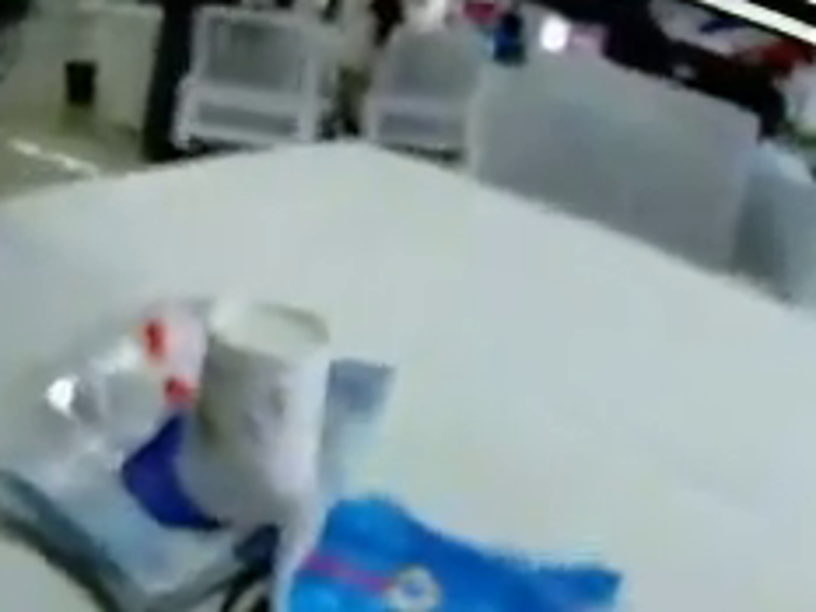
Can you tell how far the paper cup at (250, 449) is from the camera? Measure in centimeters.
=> 30.9
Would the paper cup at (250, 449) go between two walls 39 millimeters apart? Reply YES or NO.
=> NO
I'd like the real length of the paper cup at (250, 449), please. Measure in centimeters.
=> 9.6
